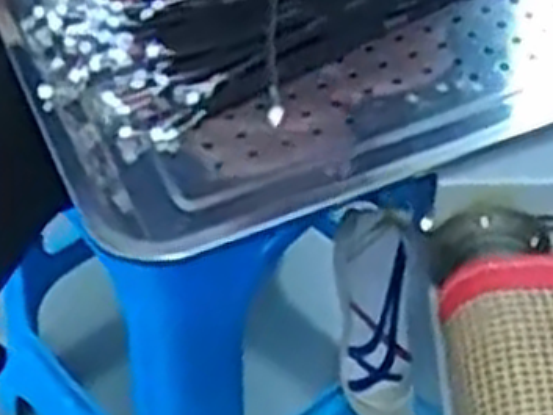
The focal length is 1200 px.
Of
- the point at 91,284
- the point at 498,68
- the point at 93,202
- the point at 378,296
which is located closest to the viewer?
the point at 93,202

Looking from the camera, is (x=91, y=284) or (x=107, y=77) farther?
(x=91, y=284)

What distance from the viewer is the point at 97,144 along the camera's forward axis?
2.169 ft

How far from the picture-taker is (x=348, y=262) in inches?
40.29

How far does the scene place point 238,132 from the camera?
26.61 inches

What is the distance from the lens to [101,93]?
68.9 centimetres

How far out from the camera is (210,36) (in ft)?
2.309

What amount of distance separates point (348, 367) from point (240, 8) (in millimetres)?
458

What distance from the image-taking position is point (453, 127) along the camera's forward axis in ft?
2.123

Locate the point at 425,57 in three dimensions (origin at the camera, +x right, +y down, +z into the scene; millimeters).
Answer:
(86, -87, 691)

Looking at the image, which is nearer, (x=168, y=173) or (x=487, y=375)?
(x=487, y=375)

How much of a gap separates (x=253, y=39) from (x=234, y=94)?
1.33 inches

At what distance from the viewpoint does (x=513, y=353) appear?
1.803 ft

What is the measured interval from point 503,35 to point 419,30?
4.9 centimetres

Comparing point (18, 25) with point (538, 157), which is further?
point (18, 25)

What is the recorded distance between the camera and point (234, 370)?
103.6 centimetres

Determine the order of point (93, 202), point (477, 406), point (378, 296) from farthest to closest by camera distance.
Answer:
point (378, 296)
point (93, 202)
point (477, 406)

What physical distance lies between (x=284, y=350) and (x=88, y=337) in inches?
8.42

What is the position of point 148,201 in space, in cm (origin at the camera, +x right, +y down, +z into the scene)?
(-6.7, -0.3, 62.8)

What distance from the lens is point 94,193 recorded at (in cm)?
61.2

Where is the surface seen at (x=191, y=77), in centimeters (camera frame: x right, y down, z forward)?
(-4.9, -7.5, 69.0)

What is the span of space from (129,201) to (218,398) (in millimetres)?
443

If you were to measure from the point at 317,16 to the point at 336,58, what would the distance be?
1.15 inches
